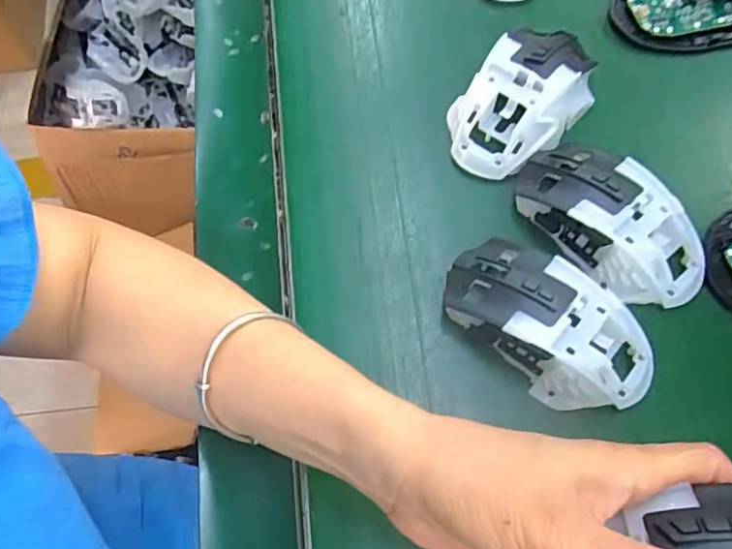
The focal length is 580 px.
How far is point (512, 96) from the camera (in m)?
0.336
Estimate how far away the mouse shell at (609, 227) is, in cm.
32.1
